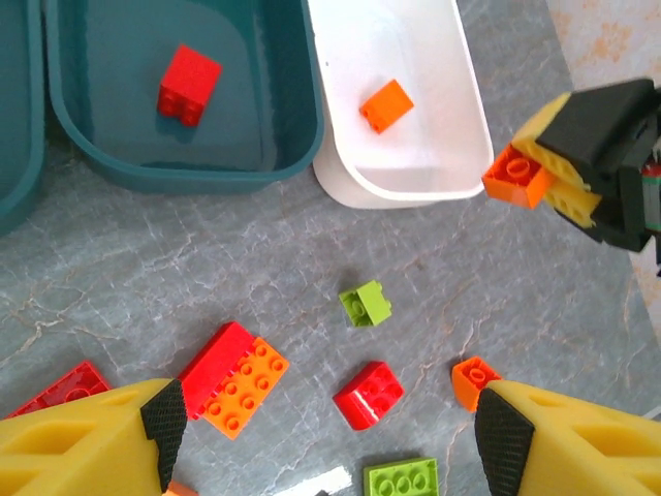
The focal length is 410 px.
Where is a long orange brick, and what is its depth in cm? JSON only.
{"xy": [246, 389], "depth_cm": 27.9}
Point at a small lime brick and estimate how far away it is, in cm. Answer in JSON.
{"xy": [366, 304], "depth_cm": 31.0}
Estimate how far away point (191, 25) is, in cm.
33.0
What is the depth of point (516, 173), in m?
0.250
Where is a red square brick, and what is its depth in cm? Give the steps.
Pixel: (369, 394)
Edge pixels: (345, 419), (394, 373)
Span in pixels = √((394 - 345)² + (419 - 373)²) = 67 px
Physical span ≈ 5.2 cm
Distance from the camera = focal length · physical span / span in pixels = 410 · 5.2 / 67 = 31.8 cm
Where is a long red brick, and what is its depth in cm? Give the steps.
Pixel: (215, 357)
Edge pixels: (196, 357), (224, 378)
Span in pixels = √((224 - 196)² + (378 - 357)²) = 35 px
Physical span ≈ 2.2 cm
Distance from the camera = focal length · physical span / span in pixels = 410 · 2.2 / 35 = 25.8 cm
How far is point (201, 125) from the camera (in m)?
0.315
